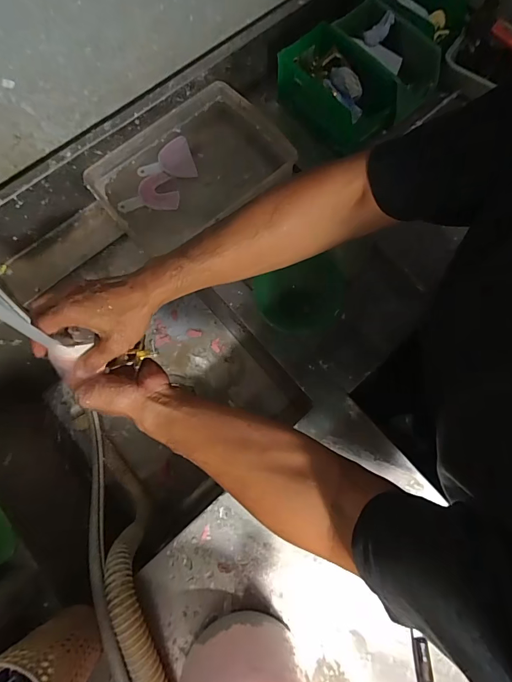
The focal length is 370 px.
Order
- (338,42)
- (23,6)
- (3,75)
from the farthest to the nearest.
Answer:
(338,42), (3,75), (23,6)

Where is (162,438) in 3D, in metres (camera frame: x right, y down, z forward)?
(-0.099, 0.101, 0.418)

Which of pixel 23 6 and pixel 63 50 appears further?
pixel 63 50

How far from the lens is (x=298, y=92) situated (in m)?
0.546

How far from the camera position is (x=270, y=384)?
2.686 feet

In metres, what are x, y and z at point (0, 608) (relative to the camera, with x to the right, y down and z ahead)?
(-0.275, 0.286, 0.444)

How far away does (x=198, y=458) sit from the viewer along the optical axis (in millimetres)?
395

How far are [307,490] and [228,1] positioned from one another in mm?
673

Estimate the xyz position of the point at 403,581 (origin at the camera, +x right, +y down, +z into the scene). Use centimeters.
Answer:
(9.5, 15.2, 25.0)

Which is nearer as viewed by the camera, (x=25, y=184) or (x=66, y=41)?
(x=66, y=41)

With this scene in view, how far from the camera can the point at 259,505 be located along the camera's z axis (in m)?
0.354

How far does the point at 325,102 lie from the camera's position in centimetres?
55.3

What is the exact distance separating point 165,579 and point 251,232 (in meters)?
0.441

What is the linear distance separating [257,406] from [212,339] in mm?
182

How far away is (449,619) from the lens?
227 mm

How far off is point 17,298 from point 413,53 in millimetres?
725

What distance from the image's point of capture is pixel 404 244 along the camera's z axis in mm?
521

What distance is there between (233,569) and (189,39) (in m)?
0.739

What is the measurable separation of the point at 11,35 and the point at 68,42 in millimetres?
61

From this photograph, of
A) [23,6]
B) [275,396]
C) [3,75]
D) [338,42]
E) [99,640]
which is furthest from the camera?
[275,396]

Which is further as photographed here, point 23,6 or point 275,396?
point 275,396

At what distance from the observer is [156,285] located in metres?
0.396

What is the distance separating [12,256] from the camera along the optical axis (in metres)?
0.582
